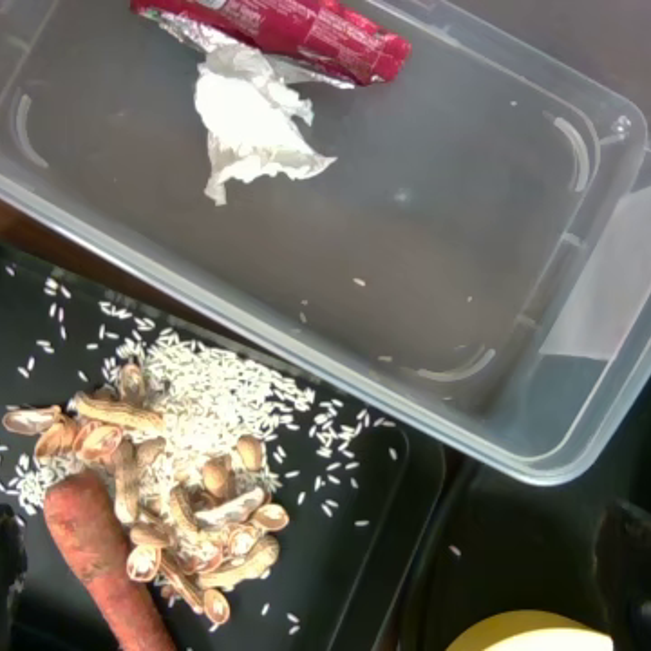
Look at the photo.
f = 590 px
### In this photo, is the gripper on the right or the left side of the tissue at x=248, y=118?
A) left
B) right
B)

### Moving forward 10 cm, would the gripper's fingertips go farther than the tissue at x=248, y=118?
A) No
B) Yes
A)

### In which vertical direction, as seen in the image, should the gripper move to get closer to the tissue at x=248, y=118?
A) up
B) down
A)

